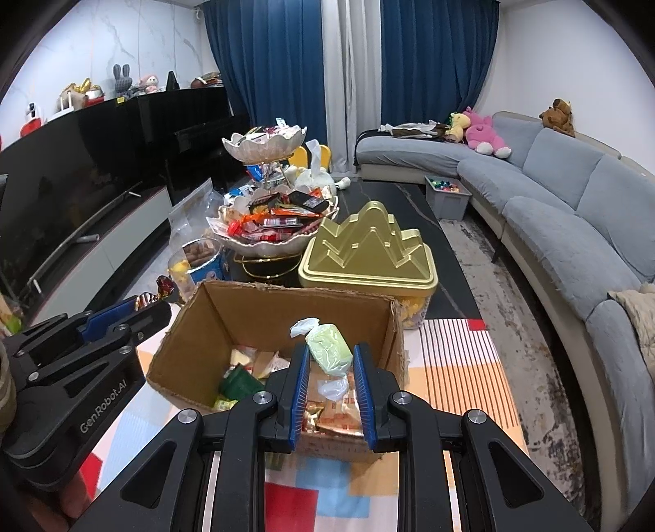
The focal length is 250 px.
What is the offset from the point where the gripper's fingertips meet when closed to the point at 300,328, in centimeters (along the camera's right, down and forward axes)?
(-1.8, -1.1, 0.8)

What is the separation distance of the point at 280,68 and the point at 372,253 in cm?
249.9

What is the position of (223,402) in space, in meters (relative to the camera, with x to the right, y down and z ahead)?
(-0.148, 0.165, 0.295)

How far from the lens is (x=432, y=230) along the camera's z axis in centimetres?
66.3

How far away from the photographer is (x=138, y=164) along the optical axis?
126.6 cm

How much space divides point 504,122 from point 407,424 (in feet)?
8.85

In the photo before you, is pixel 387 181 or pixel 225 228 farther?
pixel 387 181

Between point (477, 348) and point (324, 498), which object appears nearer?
point (324, 498)

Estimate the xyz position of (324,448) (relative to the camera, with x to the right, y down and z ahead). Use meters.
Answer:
(-0.007, 0.153, 0.195)

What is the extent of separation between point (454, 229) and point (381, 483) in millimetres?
1535

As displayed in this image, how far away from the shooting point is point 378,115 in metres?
2.09

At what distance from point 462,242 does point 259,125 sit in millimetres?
2165

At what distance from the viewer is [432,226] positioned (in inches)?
26.78

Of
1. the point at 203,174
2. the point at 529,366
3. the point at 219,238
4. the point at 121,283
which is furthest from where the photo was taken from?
the point at 203,174

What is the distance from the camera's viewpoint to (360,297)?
10.30 inches

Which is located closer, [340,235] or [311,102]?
[340,235]

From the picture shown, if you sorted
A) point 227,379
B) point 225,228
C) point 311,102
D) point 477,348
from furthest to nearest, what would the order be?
point 311,102 → point 225,228 → point 477,348 → point 227,379

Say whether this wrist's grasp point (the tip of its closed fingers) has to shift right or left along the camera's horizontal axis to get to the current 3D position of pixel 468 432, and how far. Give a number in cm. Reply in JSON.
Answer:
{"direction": "right", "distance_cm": 3.9}

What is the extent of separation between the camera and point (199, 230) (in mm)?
512

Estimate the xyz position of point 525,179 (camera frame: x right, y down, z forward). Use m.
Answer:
(1.281, -0.674, 1.192)

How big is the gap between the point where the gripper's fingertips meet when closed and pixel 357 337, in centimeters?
18.0

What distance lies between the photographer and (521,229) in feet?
2.73

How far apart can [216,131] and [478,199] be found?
1993 millimetres

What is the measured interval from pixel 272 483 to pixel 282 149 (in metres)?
0.58

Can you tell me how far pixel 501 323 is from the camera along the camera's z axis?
2.850ft

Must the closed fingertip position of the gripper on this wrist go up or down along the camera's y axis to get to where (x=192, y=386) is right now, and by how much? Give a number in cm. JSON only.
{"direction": "down", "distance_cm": 9.0}

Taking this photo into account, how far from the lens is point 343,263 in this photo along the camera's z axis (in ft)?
1.17
